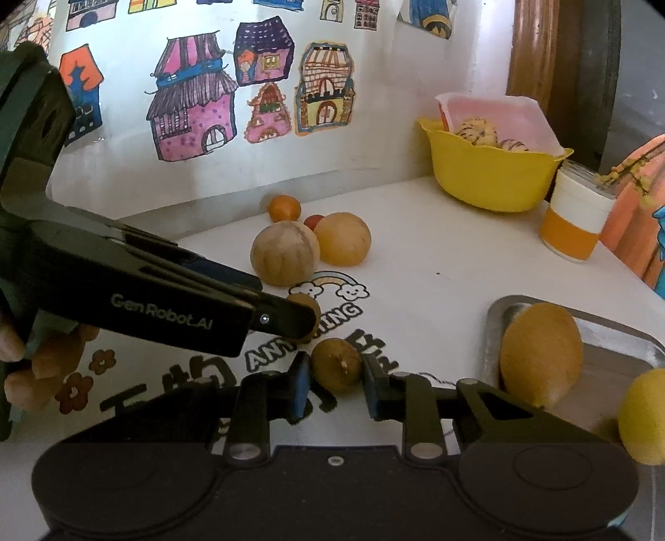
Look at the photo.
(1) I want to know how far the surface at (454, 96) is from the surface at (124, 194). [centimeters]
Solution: 38.5
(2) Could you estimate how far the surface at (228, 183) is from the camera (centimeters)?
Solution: 26.8
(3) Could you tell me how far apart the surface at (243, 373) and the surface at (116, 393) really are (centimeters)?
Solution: 8.2
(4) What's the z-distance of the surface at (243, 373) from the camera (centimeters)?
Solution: 16.7
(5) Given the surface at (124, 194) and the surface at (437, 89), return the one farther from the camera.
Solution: surface at (437, 89)
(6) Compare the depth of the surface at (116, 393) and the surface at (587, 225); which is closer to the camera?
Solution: surface at (116, 393)
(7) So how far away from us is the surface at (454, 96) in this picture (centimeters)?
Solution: 32.2
